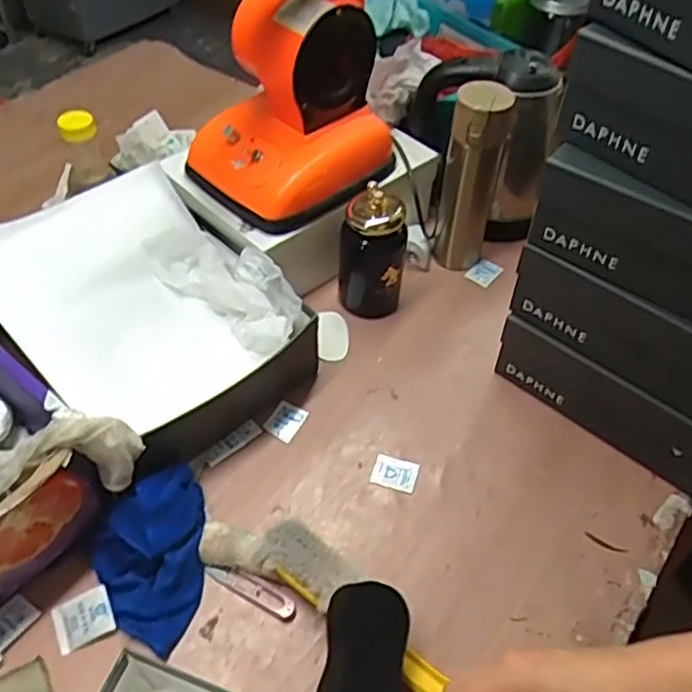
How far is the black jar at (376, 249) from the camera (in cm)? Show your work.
Edges: (376, 183), (361, 317)
Physical size across the view ≈ 16.0 cm
Apparent size = √((376 − 361)² + (317 − 183)²) = 135 px
Focal length ≈ 700 px
Depth = focal length × physical size ÷ apparent size = 700 × 16.0 ÷ 135 = 83.0 cm
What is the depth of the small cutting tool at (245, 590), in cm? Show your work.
Edges: (206, 566), (294, 618)
Physical size across the view ≈ 9.3 cm
Apparent size = √((294 − 206)² + (618 − 566)²) = 102 px
Depth = focal length × physical size ÷ apparent size = 700 × 9.3 ÷ 102 = 63.8 cm
